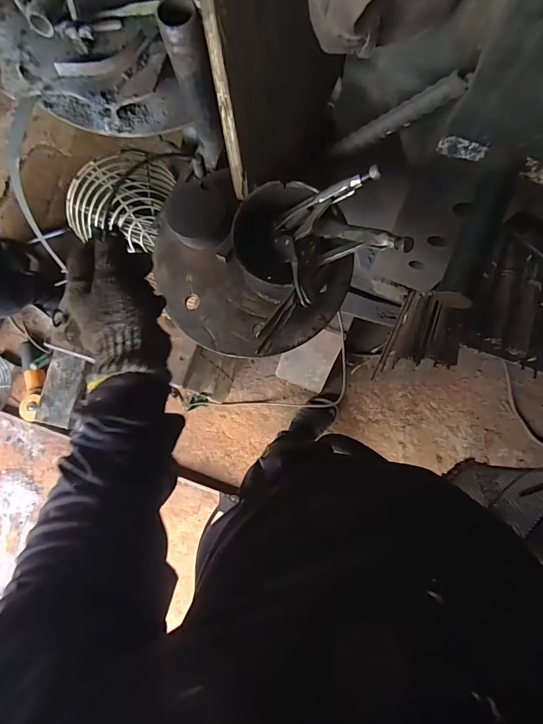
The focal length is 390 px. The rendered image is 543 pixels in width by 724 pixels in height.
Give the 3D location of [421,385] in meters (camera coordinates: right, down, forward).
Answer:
(0.497, 0.077, 1.296)

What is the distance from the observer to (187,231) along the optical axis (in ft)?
1.533

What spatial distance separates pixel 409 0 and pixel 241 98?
16.2 centimetres

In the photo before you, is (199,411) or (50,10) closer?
(50,10)

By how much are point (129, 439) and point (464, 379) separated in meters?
1.214

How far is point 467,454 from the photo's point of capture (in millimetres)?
1250

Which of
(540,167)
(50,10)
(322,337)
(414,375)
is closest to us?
(540,167)

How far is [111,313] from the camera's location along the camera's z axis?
0.329 metres

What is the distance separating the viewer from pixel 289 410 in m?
1.310

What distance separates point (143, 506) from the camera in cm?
34.0

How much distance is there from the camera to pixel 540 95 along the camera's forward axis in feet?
1.075

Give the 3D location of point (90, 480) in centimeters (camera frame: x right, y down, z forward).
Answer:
(-14.1, 9.2, 30.6)

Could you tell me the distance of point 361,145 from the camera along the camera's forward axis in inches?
17.19

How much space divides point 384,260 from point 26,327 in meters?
1.246

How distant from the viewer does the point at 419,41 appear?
0.404 m

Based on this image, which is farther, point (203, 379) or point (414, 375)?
point (414, 375)

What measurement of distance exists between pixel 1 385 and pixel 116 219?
931mm

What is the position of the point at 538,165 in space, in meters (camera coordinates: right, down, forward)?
(0.268, -0.198, 0.394)

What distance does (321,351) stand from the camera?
1.115m

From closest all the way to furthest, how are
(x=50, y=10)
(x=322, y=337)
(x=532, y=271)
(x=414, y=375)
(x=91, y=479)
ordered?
1. (x=91, y=479)
2. (x=50, y=10)
3. (x=532, y=271)
4. (x=322, y=337)
5. (x=414, y=375)

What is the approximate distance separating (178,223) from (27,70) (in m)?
0.363

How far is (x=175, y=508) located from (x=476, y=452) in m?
0.988

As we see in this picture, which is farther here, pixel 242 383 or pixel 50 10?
pixel 242 383
